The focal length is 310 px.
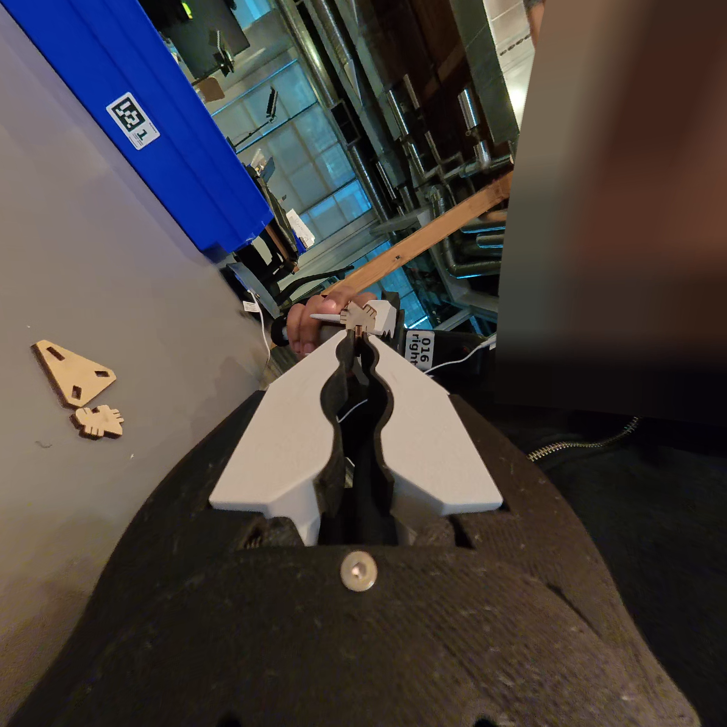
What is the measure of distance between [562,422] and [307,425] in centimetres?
24.6

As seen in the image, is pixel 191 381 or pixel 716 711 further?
pixel 191 381

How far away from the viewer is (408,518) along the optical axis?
0.236 ft

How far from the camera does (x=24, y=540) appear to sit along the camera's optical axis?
8.1cm

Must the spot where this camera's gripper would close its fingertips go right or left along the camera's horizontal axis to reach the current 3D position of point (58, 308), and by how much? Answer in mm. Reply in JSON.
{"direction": "left", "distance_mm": 135}

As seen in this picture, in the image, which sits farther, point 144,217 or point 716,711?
point 144,217

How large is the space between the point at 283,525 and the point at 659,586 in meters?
0.201

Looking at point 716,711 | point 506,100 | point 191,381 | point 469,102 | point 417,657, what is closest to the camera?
point 417,657

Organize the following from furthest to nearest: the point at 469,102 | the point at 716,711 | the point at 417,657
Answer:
the point at 469,102, the point at 716,711, the point at 417,657

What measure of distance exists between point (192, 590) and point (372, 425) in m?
0.296

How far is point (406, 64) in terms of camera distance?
3822 millimetres

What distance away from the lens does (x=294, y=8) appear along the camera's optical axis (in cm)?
480.0

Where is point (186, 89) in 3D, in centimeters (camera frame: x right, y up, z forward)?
(-18.0, 27.8, 31.0)

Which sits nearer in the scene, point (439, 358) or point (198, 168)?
point (439, 358)

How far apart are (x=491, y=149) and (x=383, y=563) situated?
3.657 m

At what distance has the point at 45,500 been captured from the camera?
0.090 meters

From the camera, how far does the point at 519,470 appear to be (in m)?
0.072

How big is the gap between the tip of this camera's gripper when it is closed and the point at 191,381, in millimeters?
122

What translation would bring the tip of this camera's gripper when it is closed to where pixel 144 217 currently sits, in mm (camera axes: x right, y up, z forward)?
(-203, 120, 129)

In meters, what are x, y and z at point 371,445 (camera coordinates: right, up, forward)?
(0.008, -0.085, 0.315)

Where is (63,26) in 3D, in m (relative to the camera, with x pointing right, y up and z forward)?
(-0.276, 0.309, 0.280)

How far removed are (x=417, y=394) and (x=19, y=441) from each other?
0.122m

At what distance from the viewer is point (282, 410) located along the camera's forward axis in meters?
0.088

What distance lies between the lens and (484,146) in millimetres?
2603

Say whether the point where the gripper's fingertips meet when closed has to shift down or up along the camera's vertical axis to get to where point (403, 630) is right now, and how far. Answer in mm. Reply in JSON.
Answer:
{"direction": "down", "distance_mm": 53}

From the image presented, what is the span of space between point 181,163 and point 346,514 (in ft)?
1.315

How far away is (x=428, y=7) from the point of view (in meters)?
3.078
